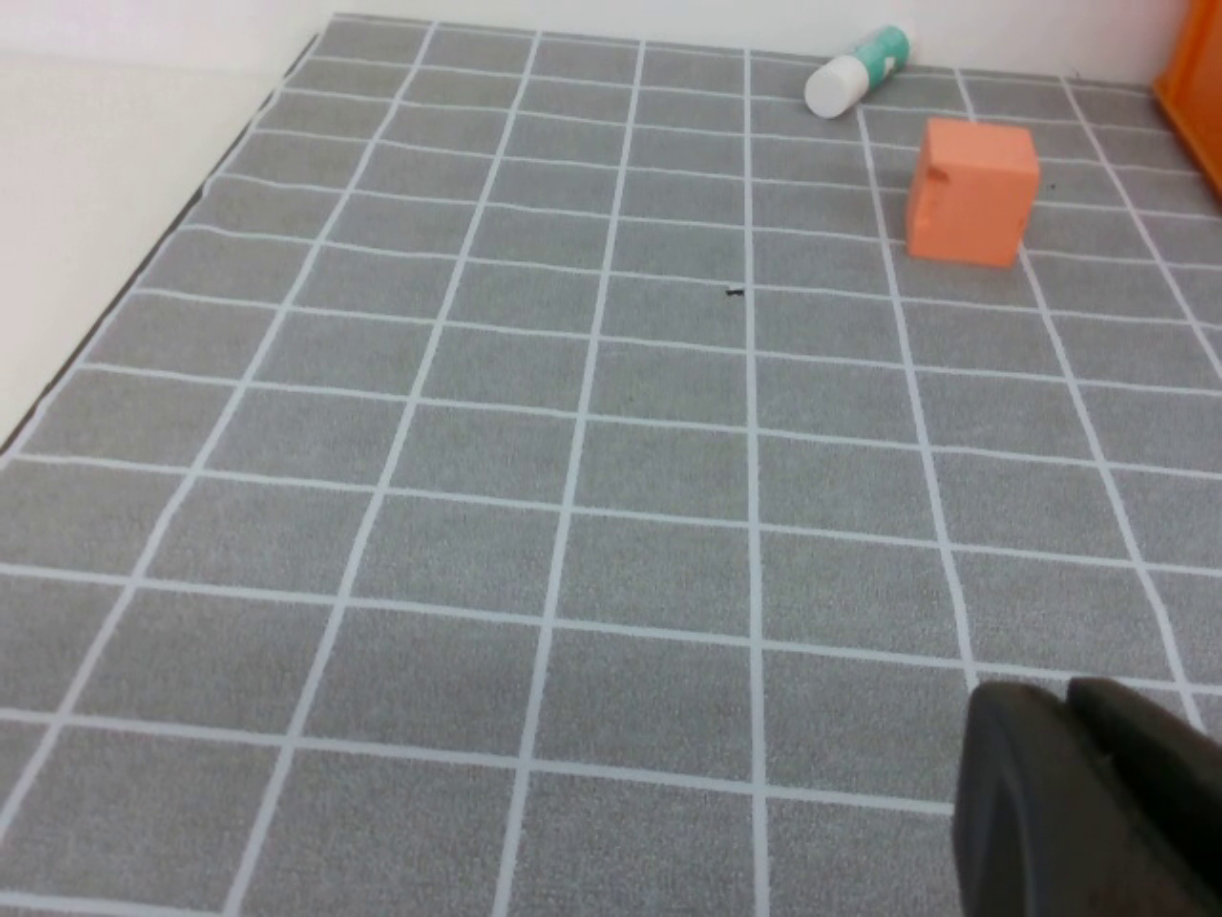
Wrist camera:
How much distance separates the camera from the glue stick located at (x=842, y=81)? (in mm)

499

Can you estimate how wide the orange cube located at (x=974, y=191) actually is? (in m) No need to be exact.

0.04

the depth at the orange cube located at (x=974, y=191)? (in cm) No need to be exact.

40

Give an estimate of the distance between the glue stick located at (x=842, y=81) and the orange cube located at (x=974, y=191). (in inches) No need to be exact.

5

